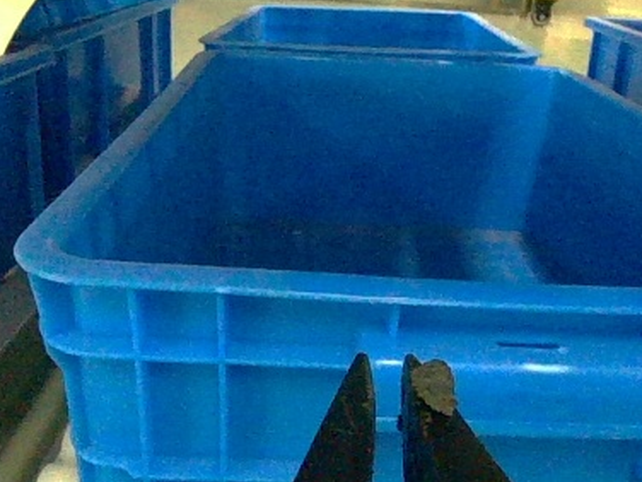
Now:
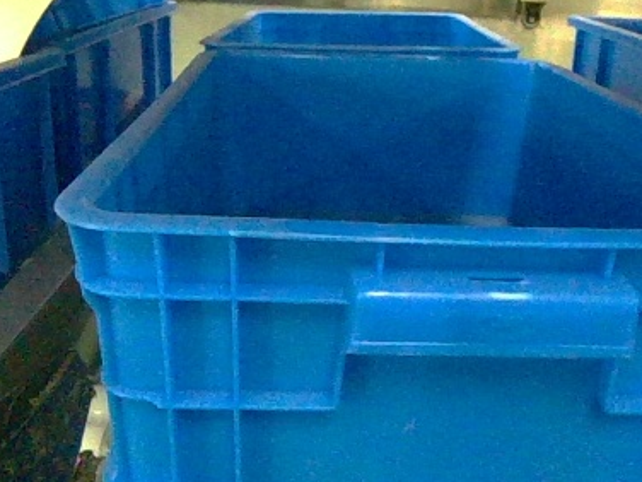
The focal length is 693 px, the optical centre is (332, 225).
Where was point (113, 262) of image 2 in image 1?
[82, 315]
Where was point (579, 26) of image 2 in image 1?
[596, 28]
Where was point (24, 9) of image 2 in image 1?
[9, 3]
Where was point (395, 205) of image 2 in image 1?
[402, 217]
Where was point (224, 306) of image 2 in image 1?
[210, 368]
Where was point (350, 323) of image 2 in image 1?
hidden
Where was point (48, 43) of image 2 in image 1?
[37, 39]
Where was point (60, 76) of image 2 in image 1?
[49, 74]
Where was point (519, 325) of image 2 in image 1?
[556, 402]
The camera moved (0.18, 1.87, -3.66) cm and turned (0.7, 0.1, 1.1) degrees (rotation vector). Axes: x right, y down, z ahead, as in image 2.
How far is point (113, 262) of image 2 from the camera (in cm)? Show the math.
In image 1: (82, 315)
Lens distortion: small
Corrected for the turn = (82, 315) rotated by (-0.7, -0.1, -1.1) degrees = (82, 328)
Shift in y = 328 - 262 = 66 px
Pixels from centre = 328 - 225 = 103 px
Depth = (focal length × move down - pixels from centre × move ahead) / shift = (693 × 1.87 - 103 × (-3.66)) / 66 = (1295.91 - (-376.98)) / 66 = 1672.89 / 66 = 25.3 cm
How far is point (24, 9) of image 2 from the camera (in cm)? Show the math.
In image 1: (9, 3)
Lens distortion: small
Corrected for the turn = (9, 3) rotated by (-0.7, -0.1, -1.1) degrees = (5, 18)
Shift in x = 5 - 24 = -19 px
Pixels from centre = 5 - 332 = -327 px
Depth = (focal length × move right - pixels from centre × move ahead) / shift = (693 × 0.18 - (-327) × (-3.66)) / (-19) = (124.74 - 1196.82) / (-19) = -1072.08 / (-19) = 56.4 cm
